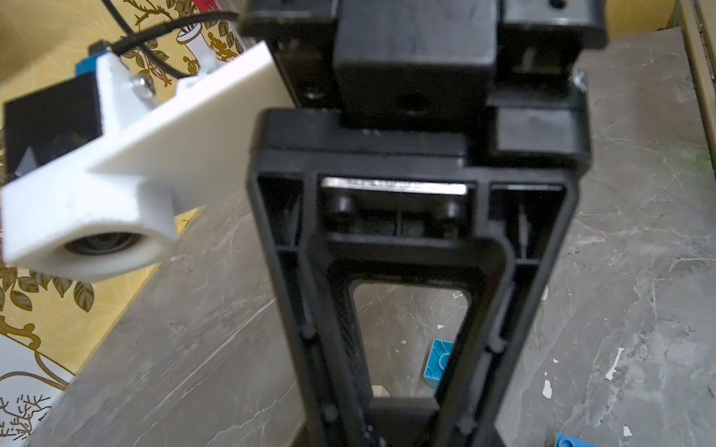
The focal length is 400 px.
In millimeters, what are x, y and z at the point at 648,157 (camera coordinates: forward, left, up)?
(378, -296, 63)

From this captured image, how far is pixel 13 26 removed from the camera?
53.8cm

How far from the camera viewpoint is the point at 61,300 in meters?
0.580

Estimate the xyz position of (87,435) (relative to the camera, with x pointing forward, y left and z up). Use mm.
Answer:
(479, 300, -222)

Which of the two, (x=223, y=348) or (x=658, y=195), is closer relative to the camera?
(x=658, y=195)

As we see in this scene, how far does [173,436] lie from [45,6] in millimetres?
554

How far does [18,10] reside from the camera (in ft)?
1.777

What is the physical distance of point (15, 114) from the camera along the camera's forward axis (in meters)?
0.116

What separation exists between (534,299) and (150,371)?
0.535m

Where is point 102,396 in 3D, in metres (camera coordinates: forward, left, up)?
(0.508, 0.303, -0.193)

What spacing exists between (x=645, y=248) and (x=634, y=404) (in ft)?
0.421

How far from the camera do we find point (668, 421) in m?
0.250

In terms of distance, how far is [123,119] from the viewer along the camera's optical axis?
0.364 feet

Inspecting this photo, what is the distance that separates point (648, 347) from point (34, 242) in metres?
0.351

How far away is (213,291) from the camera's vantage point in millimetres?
545

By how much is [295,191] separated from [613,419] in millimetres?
295

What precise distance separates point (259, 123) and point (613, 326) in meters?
0.324

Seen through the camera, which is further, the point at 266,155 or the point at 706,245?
the point at 706,245

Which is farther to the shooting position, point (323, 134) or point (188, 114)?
point (188, 114)

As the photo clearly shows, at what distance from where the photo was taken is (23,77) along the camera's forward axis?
54.7 cm

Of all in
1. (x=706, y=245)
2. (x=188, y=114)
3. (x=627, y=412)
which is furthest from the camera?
(x=706, y=245)

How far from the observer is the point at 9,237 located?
0.321 ft

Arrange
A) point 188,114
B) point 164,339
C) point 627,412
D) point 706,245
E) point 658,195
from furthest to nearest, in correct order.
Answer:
point 164,339, point 658,195, point 706,245, point 627,412, point 188,114
